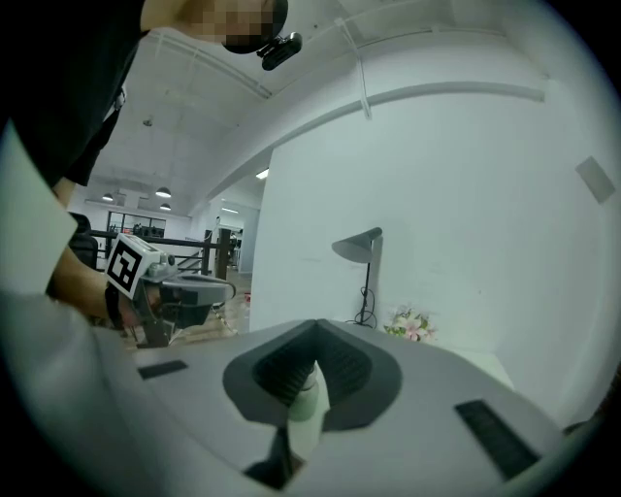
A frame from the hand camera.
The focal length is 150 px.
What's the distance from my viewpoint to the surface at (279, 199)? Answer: 115.5 centimeters
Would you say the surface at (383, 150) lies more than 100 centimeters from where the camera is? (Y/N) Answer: N
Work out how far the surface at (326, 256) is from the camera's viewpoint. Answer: 83.5 centimeters
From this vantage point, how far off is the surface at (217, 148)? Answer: 268.0 centimeters
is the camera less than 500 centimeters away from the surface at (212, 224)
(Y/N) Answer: Y
